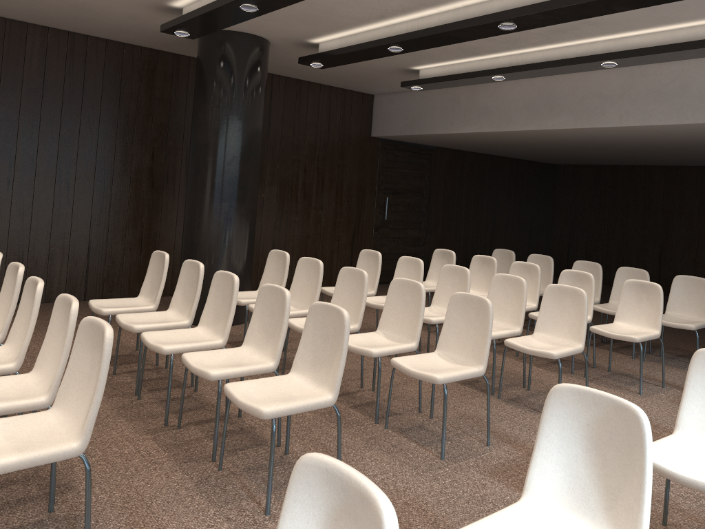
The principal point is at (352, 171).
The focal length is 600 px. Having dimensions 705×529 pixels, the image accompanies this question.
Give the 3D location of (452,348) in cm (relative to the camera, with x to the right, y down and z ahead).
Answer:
(68, 120, 407)

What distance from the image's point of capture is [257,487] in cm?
305

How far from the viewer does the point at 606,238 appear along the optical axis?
40.6 ft

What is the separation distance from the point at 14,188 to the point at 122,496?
15.9ft

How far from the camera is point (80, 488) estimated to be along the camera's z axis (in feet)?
9.58

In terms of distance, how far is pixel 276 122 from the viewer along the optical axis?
8.82 meters

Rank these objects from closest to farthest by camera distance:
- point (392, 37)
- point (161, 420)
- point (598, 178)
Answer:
point (161, 420), point (392, 37), point (598, 178)

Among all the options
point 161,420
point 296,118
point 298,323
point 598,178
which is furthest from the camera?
point 598,178

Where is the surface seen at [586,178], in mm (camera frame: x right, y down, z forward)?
(4976, 144, 12809)

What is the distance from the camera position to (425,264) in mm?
10839

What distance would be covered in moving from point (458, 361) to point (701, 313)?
12.0 ft

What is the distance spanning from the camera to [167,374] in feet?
15.5

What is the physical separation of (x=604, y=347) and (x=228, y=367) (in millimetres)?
4863

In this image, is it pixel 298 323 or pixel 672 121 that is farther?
pixel 672 121

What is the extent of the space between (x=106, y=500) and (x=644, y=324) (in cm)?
466

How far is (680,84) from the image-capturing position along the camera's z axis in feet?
20.5

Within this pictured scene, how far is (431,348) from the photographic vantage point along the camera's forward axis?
610cm

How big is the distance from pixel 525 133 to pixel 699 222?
5.21 m

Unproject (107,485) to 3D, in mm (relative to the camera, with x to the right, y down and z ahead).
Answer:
(-1202, 1542, 2964)

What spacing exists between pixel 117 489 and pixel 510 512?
1.93 meters

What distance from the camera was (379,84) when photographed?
9008 millimetres

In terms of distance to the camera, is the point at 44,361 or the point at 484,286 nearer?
the point at 44,361

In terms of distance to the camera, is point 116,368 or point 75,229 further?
point 75,229
